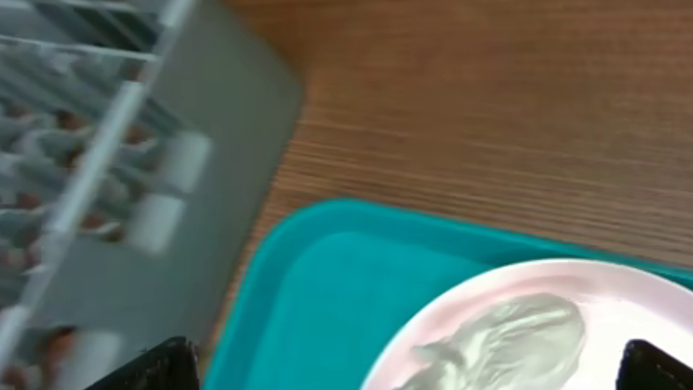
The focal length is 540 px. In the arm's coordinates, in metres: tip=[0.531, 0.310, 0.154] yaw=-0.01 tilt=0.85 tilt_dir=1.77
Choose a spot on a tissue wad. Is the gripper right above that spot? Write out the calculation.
Tissue wad: pixel (493, 357)
Spot straight below the gripper: (482, 386)
Error right in the image ~ 0.006 m
Error up in the image ~ 0.011 m
Image right, in the arm's axes = (cos(yaw), sin(yaw)) = (cos(-0.01), sin(-0.01)) = (1.000, -0.010)
Image up, in the arm's axes = (-sin(yaw), cos(yaw)) = (0.010, 1.000)
Move = error right * image right + error up * image up = 0.006 * (1.000, -0.010) + 0.011 * (0.010, 1.000) = (0.006, 0.011) m
Target = tip + move = (0.531, 0.310) + (0.006, 0.011) = (0.537, 0.321) m
Distance to move = sqrt(0.006**2 + 0.011**2) = 0.013 m
Lined up (within 0.02 m)? 0.013 < 0.02, so yes
